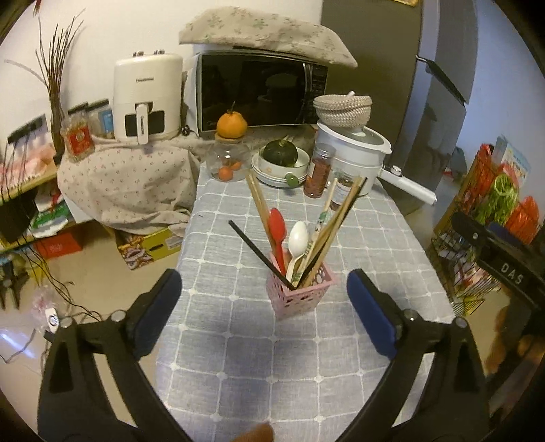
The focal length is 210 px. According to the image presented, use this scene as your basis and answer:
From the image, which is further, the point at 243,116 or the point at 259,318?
the point at 243,116

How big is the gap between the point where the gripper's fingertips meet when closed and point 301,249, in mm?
174

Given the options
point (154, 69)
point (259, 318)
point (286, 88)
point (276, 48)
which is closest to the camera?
point (259, 318)

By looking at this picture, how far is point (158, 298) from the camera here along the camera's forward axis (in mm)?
82

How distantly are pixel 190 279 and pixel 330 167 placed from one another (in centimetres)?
43.0

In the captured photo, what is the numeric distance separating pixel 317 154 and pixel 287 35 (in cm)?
38.6

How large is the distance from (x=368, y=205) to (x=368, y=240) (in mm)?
148

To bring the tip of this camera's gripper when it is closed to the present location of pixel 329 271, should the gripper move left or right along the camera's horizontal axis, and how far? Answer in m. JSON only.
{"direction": "right", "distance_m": 0.093}

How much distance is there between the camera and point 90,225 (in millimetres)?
789

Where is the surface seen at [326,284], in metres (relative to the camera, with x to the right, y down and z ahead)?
(0.084, 0.094, 0.261)

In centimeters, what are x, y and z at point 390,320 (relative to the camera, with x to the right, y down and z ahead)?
(5.4, 4.5, 6.7)

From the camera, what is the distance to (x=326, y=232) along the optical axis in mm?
294

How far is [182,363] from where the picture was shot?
23.3 cm

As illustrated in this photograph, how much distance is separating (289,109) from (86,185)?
703 mm

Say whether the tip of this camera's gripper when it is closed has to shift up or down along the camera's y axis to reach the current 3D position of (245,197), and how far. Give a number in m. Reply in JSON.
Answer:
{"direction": "up", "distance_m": 0.077}

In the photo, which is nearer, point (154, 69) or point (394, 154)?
point (154, 69)

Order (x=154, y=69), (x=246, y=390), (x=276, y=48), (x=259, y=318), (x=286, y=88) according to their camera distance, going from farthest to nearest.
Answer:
1. (x=286, y=88)
2. (x=276, y=48)
3. (x=154, y=69)
4. (x=259, y=318)
5. (x=246, y=390)

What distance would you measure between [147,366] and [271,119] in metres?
0.880

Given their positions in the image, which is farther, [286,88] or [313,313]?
[286,88]

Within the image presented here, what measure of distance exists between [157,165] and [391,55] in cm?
89.4

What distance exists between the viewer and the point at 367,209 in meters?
0.556

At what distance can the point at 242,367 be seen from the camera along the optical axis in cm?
24.3

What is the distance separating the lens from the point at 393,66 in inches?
19.71

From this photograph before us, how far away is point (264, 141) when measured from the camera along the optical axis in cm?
71.3

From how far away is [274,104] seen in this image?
2.001 ft

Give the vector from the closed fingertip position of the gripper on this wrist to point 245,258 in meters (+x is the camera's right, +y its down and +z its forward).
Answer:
(-0.035, 0.052, 0.272)

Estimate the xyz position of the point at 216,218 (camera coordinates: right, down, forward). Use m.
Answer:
(-0.107, 0.011, 0.474)
